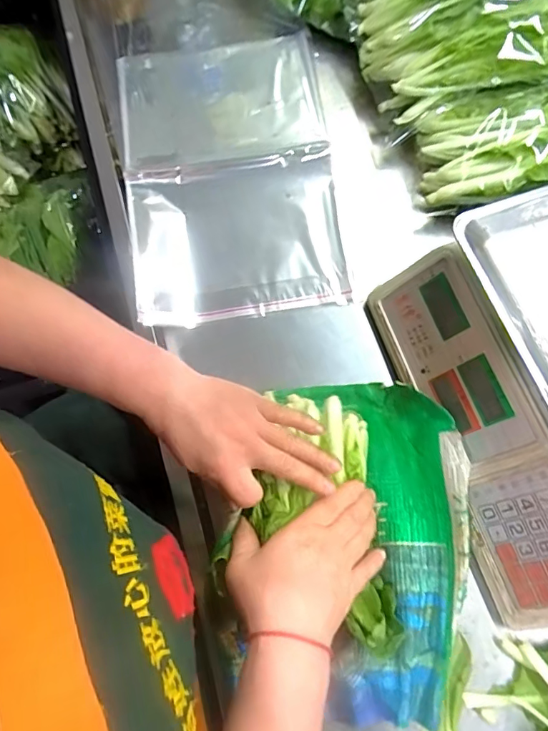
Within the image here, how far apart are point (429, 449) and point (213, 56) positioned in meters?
0.552

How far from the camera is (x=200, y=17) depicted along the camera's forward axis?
66.0 cm

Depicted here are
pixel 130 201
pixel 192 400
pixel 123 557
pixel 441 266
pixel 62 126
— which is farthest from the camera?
pixel 62 126

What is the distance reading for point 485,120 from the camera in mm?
491

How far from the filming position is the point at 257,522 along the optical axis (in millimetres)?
390

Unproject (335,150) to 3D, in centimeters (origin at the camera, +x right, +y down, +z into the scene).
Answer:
(7.4, -25.6, 56.2)

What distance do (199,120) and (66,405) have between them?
0.450 meters

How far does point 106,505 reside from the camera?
0.266 m

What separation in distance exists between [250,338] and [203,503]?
0.570ft

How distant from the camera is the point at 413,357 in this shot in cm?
46.5

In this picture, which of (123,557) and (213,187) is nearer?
(123,557)

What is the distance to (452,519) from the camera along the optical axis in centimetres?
39.3

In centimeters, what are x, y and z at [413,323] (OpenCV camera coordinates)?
(13.8, -4.1, 46.6)

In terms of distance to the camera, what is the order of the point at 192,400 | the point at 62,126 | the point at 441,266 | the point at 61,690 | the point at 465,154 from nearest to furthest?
1. the point at 61,690
2. the point at 192,400
3. the point at 441,266
4. the point at 465,154
5. the point at 62,126

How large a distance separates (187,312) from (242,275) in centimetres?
7.4

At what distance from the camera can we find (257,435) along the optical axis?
14.86 inches

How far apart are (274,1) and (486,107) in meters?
0.319

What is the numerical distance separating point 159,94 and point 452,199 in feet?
1.406

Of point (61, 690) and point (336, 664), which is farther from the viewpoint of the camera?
point (336, 664)

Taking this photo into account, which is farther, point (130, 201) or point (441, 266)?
point (130, 201)

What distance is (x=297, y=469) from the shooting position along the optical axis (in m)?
0.378

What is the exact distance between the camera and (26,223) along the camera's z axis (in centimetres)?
59.8

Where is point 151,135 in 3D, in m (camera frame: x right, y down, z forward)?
(-0.187, -0.351, 0.723)
